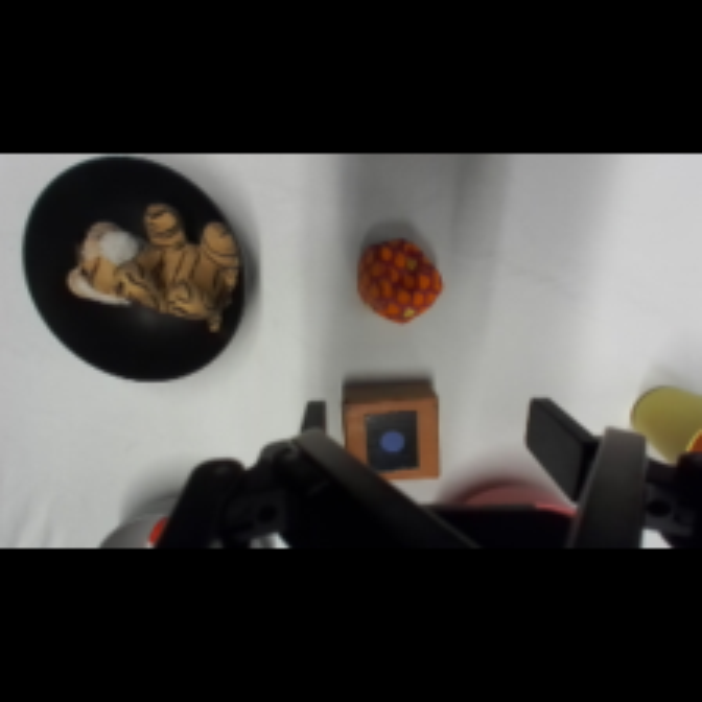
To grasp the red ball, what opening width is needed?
0.068 metres

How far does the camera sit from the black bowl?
0.347 metres

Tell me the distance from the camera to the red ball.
0.312 metres

